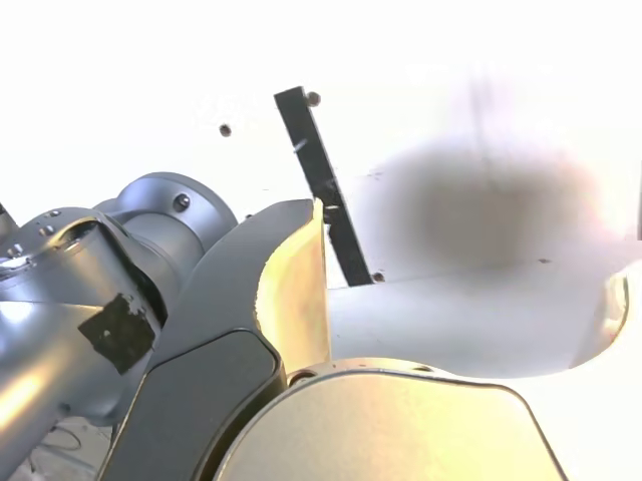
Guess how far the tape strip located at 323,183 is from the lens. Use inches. 10.4
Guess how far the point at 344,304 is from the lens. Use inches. 12.5
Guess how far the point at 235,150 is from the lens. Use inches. 10.5
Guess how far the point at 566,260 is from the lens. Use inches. 10.0
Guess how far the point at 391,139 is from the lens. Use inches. 9.4
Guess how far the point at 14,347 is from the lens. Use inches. 7.4
